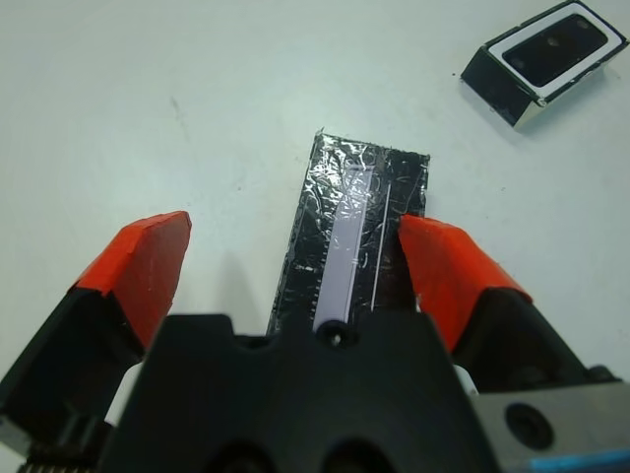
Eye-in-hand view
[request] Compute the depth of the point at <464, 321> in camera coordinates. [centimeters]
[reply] 8.0 cm
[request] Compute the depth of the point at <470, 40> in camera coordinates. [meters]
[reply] 0.192 m
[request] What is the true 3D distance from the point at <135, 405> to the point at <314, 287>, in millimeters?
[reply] 77 mm
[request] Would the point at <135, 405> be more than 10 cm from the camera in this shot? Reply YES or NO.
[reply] NO
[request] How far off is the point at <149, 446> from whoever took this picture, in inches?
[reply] 1.6 in
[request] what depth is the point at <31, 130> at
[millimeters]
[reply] 155 mm
